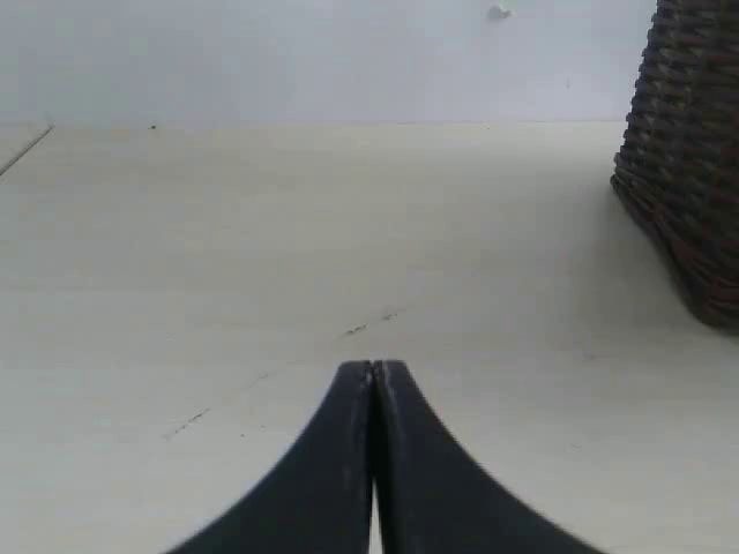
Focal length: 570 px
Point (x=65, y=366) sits 354 millimeters from the camera.
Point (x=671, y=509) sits 273 millimeters from the camera.
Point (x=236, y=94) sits 657 millimeters from the camera.
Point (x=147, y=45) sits 620 millimeters from the camera.
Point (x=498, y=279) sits 423 millimeters from the camera.
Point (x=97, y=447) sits 307 millimeters from the camera.
